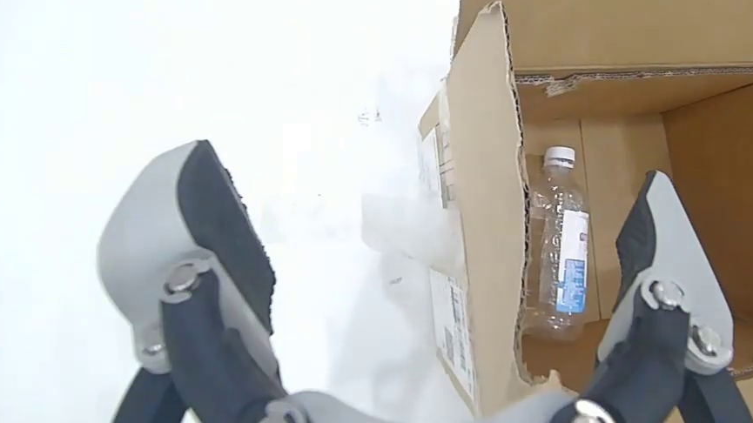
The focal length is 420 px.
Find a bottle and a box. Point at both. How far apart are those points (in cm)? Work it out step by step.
Bottle: pixel (556, 217), depth: about 39.5 cm
Box: pixel (637, 25), depth: about 28.6 cm
Gap across the image: about 15.1 cm
Depth gap = 39.5 - 28.6 = 10.9 cm
Distance = sqrt(gap across the image^2 + depth gap^2) = sqrt(15.1^2 + 10.9^2) = 18.6 cm
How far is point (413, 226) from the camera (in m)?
0.419
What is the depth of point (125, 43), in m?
0.390
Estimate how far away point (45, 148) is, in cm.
36.6
